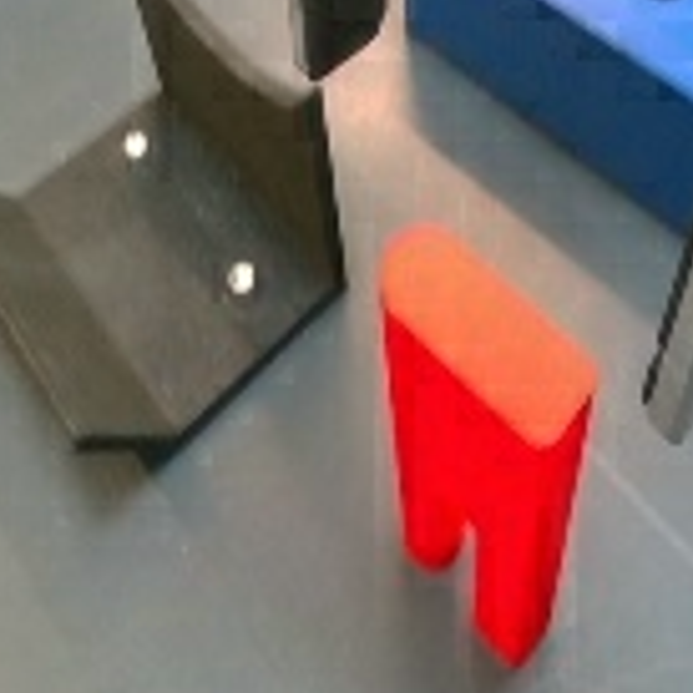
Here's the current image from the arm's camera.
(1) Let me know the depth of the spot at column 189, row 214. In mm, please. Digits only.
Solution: 327
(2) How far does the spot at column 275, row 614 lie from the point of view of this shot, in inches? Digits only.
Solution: 10.0
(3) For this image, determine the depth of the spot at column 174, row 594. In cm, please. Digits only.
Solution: 26.2
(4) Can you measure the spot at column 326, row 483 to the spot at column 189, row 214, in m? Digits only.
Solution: 0.107
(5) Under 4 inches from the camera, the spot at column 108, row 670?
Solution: No.
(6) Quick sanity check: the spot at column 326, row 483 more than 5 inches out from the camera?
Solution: Yes.
